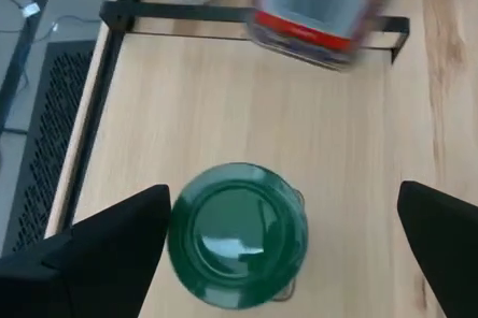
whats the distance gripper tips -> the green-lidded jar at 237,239 20 millimeters
